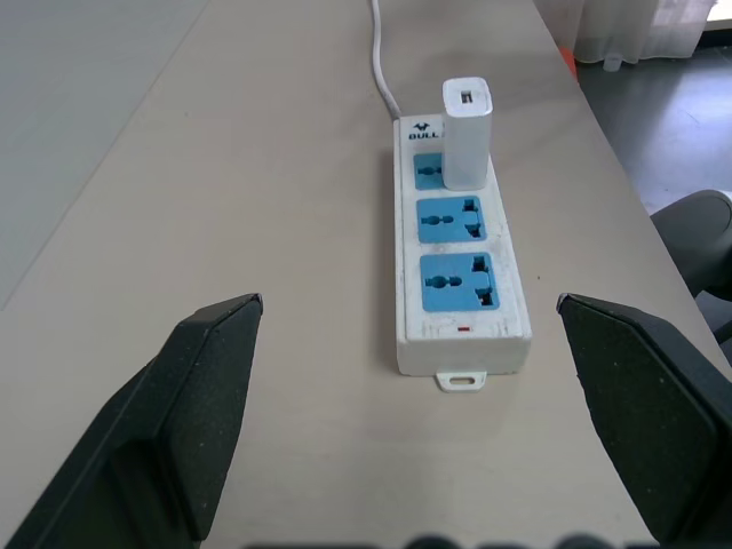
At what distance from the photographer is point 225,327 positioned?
0.081 m

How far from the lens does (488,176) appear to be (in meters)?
0.252

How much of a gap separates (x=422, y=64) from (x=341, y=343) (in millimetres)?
300

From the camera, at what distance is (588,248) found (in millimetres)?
261

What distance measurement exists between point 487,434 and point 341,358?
0.078 meters

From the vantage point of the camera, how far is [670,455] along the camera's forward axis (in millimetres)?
66

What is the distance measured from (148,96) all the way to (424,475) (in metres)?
0.430

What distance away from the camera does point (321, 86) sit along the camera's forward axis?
0.409 metres

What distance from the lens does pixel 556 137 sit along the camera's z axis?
0.327 m

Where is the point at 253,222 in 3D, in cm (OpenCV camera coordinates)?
(-7.6, -3.6, 30.4)

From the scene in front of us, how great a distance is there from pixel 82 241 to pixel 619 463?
0.341 metres

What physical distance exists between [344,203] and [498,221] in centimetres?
11.3

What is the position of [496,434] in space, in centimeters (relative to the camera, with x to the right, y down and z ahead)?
(5.8, 7.0, 19.9)

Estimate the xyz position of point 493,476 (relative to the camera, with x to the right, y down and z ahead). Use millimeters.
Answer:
(53, 84, 188)

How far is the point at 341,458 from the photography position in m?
0.199

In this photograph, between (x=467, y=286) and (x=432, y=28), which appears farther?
(x=432, y=28)

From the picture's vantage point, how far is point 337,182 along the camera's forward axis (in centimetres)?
31.9

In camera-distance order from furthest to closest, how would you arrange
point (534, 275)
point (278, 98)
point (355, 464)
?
point (278, 98) → point (534, 275) → point (355, 464)

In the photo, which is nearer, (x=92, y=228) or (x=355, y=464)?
(x=355, y=464)

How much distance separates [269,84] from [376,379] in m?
0.323

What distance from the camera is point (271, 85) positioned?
422mm

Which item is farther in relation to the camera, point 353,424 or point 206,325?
point 353,424

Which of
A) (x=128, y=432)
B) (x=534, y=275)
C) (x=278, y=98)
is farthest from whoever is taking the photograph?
(x=278, y=98)
